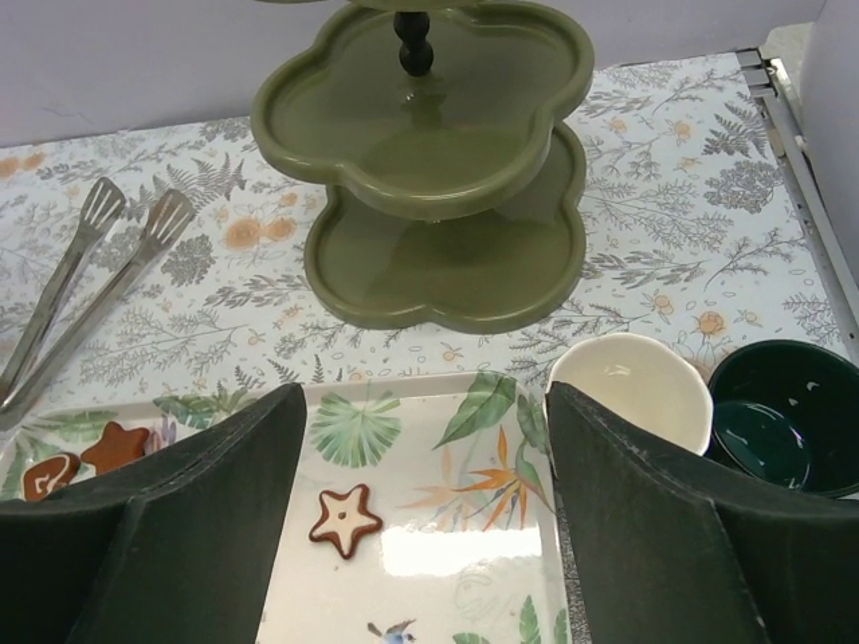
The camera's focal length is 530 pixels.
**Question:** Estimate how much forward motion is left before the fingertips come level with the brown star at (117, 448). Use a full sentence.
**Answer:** In the gripper's forward direction, the gap from the tips to the brown star at (117, 448) measures 110 mm.

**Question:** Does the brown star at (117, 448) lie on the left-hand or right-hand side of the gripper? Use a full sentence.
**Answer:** Relative to my fingers, the brown star at (117, 448) is on my left.

